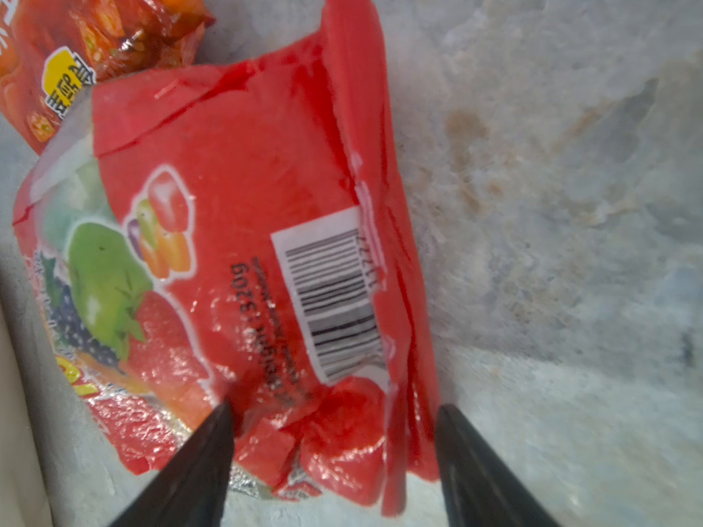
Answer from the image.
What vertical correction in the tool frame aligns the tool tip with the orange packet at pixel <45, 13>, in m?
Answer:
0.103 metres up
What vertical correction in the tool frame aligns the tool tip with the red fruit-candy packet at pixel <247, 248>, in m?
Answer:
0.052 metres up
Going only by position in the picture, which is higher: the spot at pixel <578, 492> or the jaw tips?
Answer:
the jaw tips
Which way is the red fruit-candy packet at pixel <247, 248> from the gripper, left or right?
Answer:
left
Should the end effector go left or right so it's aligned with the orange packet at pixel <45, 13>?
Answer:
left
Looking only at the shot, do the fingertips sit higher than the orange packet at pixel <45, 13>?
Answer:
no
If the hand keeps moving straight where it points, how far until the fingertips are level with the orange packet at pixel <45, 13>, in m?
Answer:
0.075 metres
